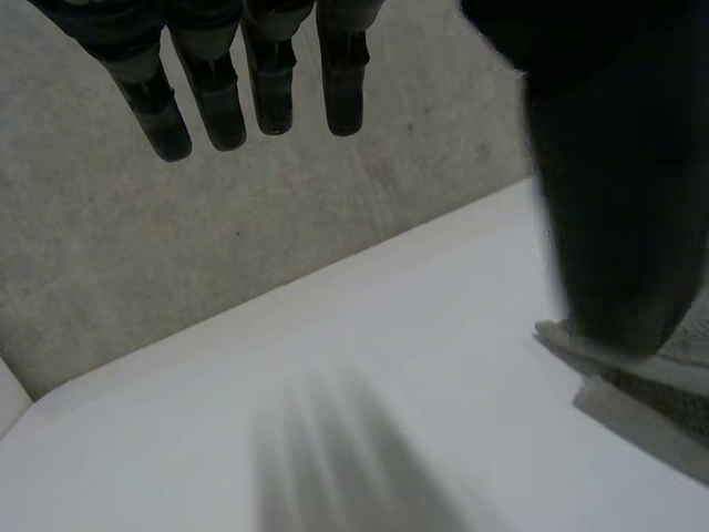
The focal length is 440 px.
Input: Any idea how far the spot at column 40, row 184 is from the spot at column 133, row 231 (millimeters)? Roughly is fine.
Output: About 125 millimeters
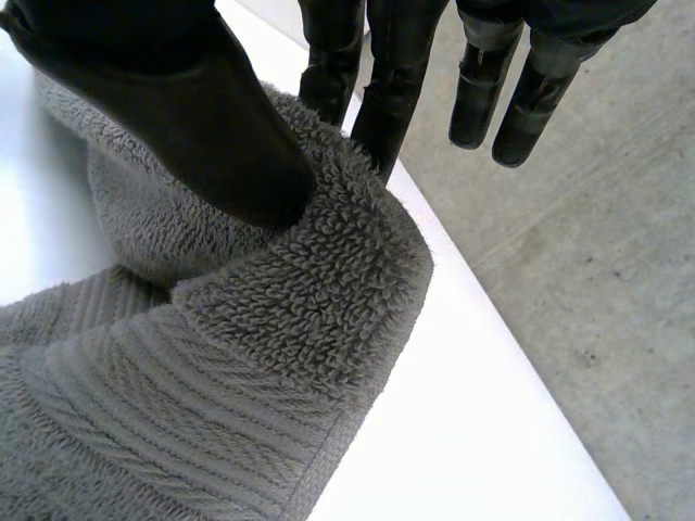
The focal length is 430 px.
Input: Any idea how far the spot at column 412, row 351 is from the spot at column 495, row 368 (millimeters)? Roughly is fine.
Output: About 157 millimeters
